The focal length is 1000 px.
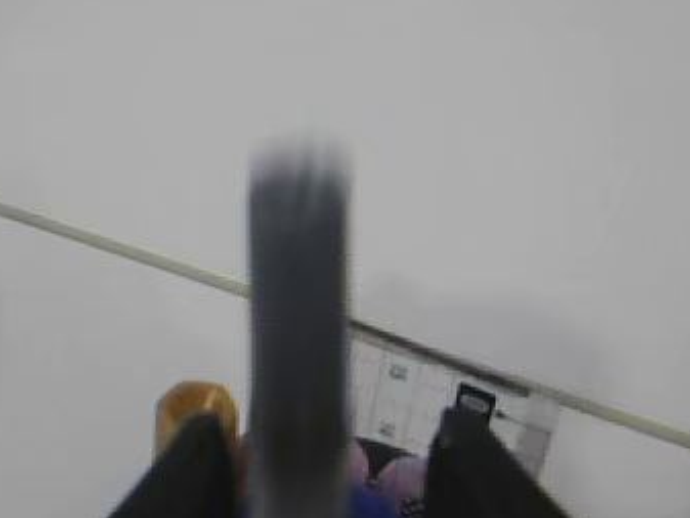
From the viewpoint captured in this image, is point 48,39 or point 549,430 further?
point 48,39

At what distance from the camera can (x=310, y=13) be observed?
1.298 ft

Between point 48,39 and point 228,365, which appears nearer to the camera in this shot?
point 228,365

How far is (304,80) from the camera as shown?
37.3cm

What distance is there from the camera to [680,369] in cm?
29.7

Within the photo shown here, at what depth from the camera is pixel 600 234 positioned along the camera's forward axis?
327 mm

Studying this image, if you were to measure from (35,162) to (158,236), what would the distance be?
58 mm

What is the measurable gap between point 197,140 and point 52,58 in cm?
7.4

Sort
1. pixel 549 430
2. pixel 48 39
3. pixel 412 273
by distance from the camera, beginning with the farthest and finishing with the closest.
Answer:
1. pixel 48 39
2. pixel 412 273
3. pixel 549 430

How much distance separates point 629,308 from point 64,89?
21.6 centimetres

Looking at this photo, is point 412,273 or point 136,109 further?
point 136,109

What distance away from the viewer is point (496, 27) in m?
0.389

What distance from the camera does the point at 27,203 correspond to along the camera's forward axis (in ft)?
1.110

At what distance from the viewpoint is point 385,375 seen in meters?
0.297

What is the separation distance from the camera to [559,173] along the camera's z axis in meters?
0.344

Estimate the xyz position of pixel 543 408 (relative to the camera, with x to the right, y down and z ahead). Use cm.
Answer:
(5.7, 4.3, 29.0)

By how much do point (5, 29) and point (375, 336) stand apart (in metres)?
0.203

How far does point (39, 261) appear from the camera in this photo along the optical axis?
1.062 ft

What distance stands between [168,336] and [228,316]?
0.019 m

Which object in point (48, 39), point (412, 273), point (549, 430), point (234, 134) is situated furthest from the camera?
point (48, 39)

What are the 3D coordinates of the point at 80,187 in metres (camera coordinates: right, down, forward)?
(-0.091, -0.025, 0.343)

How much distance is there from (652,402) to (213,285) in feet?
0.446

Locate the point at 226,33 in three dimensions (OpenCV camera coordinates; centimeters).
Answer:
(-4.6, -8.8, 38.9)
